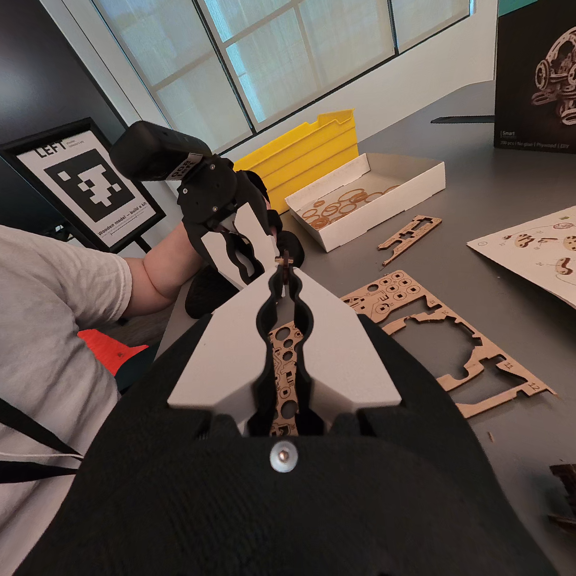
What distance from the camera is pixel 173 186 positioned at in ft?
7.999

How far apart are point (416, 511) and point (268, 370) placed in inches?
1.76

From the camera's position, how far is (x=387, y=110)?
249.8cm

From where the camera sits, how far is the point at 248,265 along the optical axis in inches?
11.61

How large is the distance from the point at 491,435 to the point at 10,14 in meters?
1.719

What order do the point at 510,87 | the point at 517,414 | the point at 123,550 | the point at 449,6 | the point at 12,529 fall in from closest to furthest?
the point at 123,550 → the point at 517,414 → the point at 12,529 → the point at 510,87 → the point at 449,6

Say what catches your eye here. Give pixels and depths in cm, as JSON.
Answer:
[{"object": "bare forearm", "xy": [156, 274], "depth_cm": 42.3}]

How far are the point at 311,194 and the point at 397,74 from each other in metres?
2.888

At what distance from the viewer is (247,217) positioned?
9.70 inches

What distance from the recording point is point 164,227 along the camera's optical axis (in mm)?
2523

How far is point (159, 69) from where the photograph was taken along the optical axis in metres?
2.151

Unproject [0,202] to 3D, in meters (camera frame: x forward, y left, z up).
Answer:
(1.167, 1.387, 0.414)

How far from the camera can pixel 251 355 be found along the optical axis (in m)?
0.078

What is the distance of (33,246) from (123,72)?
2.741 metres

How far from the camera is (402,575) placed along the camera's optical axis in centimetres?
3.7

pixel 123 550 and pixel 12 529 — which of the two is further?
pixel 12 529

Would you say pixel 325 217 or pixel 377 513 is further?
pixel 325 217

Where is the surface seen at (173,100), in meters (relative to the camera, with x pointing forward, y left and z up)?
(2.277, 1.075, 1.765)
